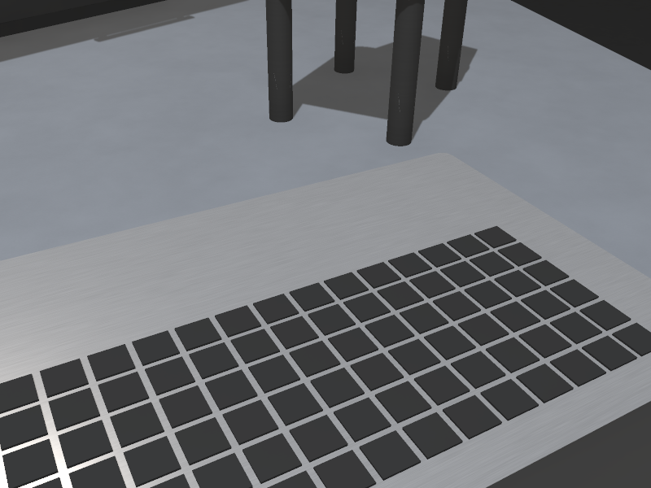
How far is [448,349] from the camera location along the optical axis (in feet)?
0.945

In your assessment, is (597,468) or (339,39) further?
(339,39)

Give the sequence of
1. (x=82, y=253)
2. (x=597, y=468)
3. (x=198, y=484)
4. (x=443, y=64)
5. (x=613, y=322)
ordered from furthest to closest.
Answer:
(x=443, y=64)
(x=82, y=253)
(x=613, y=322)
(x=198, y=484)
(x=597, y=468)

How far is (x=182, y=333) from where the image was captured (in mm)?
294

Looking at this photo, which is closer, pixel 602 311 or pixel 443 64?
pixel 602 311

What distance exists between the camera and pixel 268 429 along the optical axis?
0.249m

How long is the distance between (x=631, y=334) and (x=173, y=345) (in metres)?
0.202

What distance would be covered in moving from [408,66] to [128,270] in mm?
241

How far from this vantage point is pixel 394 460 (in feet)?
0.782

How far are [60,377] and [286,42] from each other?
0.310 m

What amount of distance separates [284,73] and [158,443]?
330 millimetres

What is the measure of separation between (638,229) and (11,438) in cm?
34.8

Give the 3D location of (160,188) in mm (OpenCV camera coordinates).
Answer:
(-106, -36, 431)

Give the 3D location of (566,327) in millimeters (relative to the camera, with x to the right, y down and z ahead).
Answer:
(109, 38, 302)

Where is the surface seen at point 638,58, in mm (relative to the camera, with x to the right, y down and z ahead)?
(1768, -1051, 3770)

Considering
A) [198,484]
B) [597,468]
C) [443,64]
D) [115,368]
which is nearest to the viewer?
[597,468]

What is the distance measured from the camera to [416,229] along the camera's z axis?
1.218ft

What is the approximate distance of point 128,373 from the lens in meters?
0.274

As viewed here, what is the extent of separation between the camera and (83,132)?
0.501m

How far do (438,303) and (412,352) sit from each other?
3.7cm

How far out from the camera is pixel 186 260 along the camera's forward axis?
0.342m

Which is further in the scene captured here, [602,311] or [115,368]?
[602,311]

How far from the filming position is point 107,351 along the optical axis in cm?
28.3
